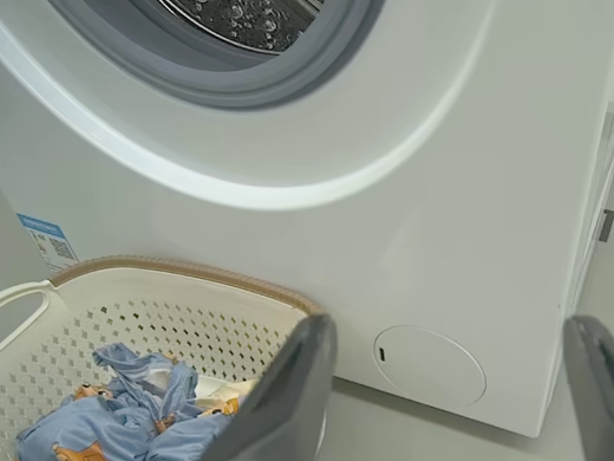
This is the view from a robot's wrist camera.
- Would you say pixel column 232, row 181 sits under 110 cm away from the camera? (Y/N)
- Y
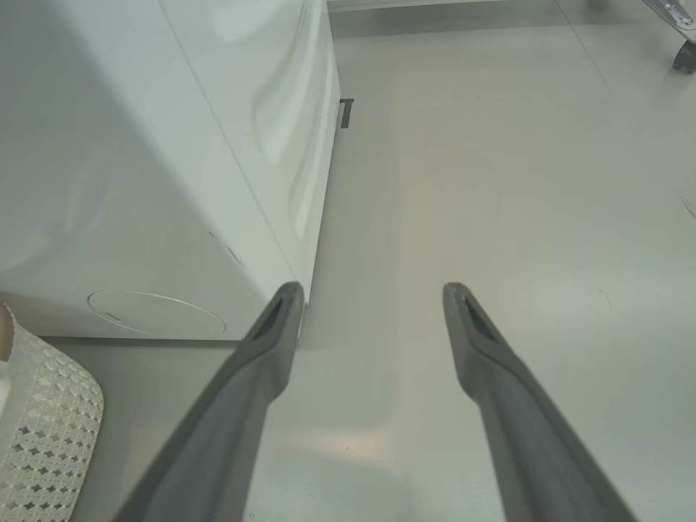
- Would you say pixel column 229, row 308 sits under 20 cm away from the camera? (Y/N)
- N
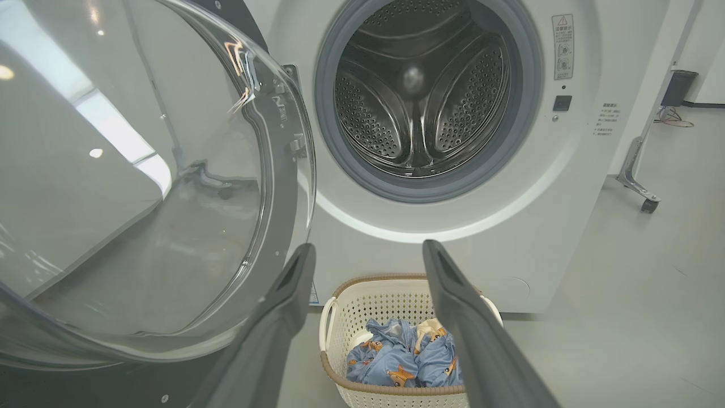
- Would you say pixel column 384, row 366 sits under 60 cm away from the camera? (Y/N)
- Y
